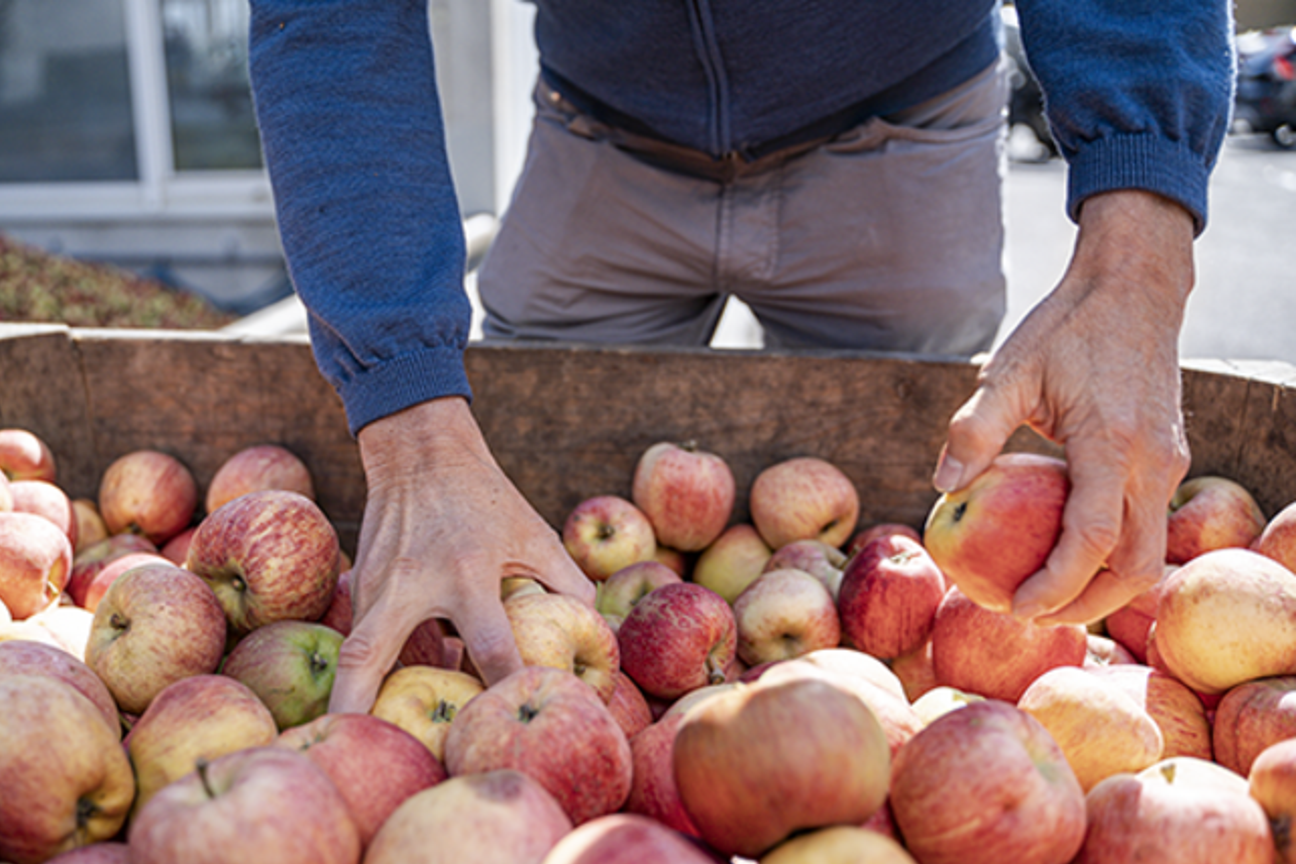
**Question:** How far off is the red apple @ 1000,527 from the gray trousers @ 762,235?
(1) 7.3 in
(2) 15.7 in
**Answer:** (2) 15.7 in

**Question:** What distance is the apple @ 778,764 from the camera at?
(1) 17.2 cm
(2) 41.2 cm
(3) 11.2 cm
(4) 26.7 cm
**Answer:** (2) 41.2 cm

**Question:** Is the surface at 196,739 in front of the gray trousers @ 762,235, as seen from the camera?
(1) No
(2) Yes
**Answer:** (2) Yes

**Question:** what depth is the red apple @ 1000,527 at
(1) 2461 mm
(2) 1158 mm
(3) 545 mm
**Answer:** (3) 545 mm

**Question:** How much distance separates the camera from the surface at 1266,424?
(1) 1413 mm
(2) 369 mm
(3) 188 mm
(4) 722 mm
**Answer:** (4) 722 mm

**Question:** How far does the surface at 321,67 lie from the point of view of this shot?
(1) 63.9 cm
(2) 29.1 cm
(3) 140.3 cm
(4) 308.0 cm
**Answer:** (1) 63.9 cm

